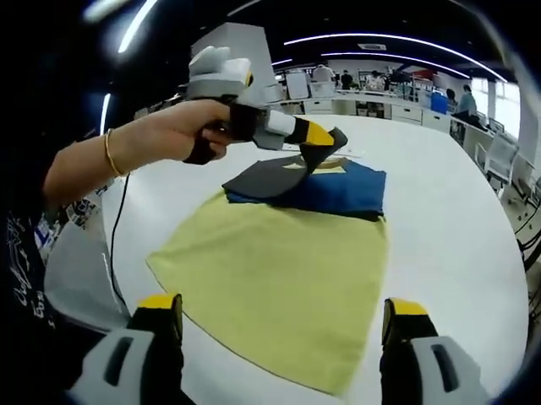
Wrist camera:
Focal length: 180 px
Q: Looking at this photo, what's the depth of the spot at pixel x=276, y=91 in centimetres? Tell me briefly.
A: Depth: 205.8 cm.
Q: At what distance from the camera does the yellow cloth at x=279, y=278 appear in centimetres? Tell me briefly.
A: Close to 20.2 cm.
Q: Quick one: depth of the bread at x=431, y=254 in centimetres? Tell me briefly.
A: I can't find the bread in this picture.
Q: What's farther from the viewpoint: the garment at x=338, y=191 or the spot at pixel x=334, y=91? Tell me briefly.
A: The spot at pixel x=334, y=91 is farther.
